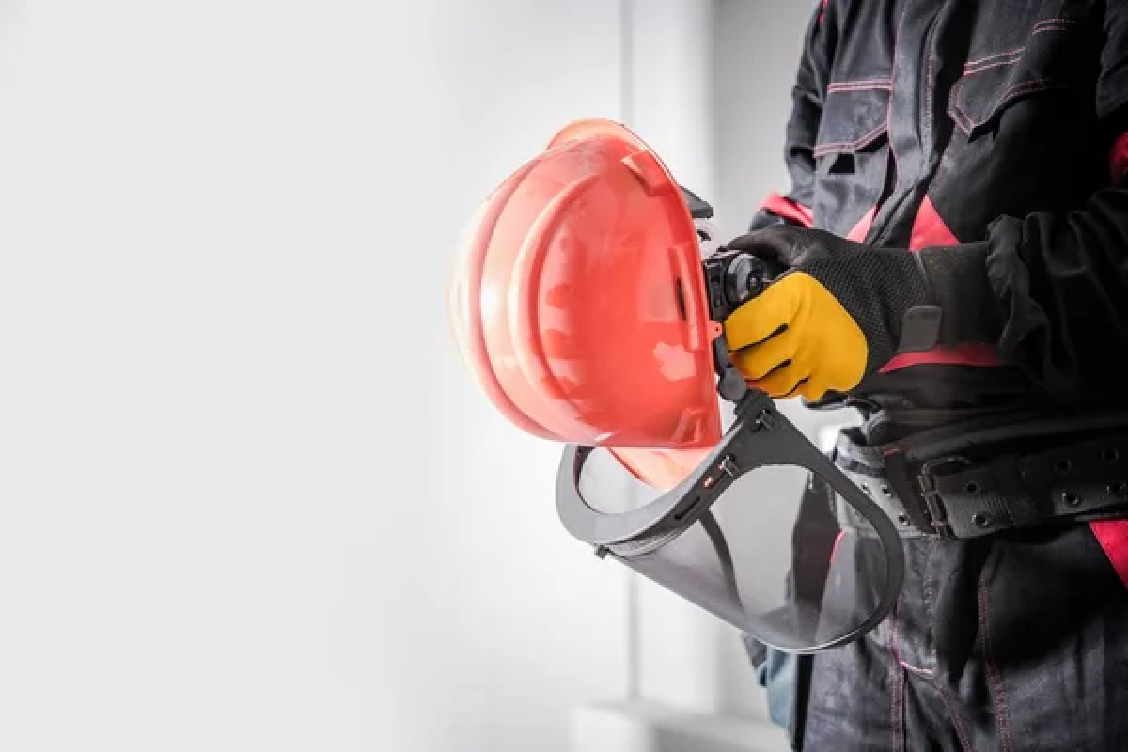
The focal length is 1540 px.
> How far into the scene is the black plastic frame at (711, 482), counting from the camera in feet? Digits only.
3.6
> Distance from camera: which is greater, the jacket pocket at (850, 158) or the red hard hat?
jacket pocket
> What's the camera depth reading for the yellow and black glove in feet? Digits only.
3.7
> does the belt buckle exceed 3 feet in distance from the camera
Yes
> If I drew a straight line from the belt buckle at (933, 495) to the black plastic frame at (711, 482), how long would it be in feet? Digits only.
0.8
> Roughly how far is the yellow and black glove at (854, 309) from pixel (31, 282) in the actual scene in feet? Digits only.
2.6
> How far is pixel (128, 510) from me, looking through this camera in feet? Digits only.
5.0
